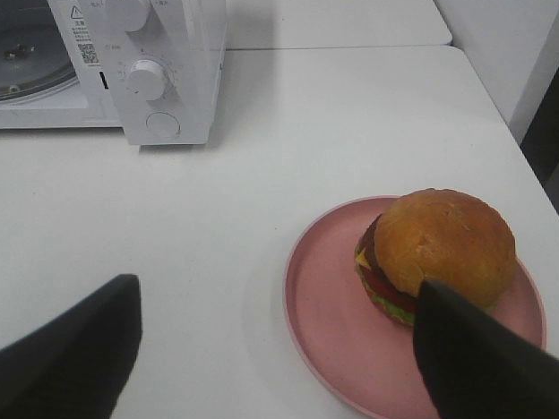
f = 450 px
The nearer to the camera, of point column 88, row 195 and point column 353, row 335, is point column 353, row 335.
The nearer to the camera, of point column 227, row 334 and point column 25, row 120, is point column 227, row 334.
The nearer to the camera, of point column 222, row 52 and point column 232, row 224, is point column 232, row 224.
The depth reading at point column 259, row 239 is 0.44 m.
